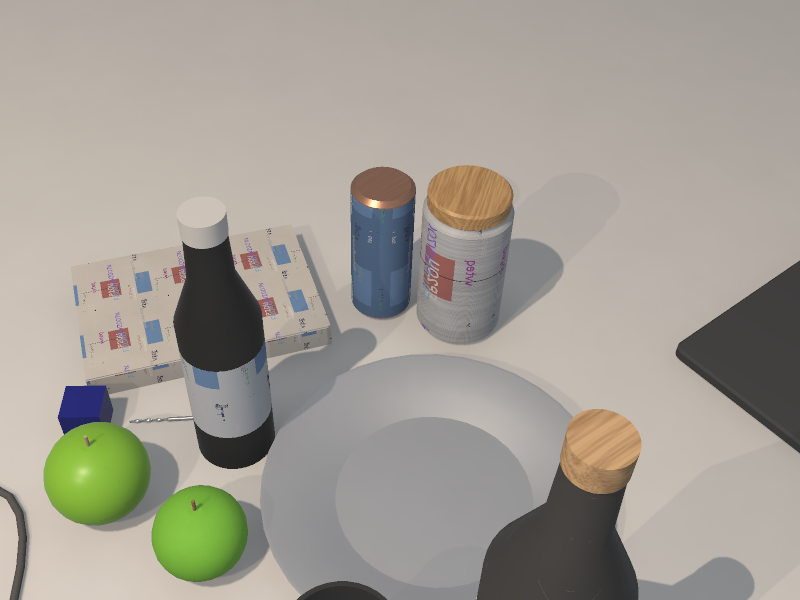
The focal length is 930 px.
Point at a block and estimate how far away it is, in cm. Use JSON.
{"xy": [84, 406], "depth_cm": 71.4}
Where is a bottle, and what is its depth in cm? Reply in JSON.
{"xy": [221, 343], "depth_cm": 61.6}
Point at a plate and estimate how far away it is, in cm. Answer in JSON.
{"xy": [408, 474], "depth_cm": 71.1}
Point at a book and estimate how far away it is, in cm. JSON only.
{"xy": [149, 293], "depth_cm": 81.3}
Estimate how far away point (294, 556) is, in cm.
64.7
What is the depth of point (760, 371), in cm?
78.5
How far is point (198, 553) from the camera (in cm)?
61.0
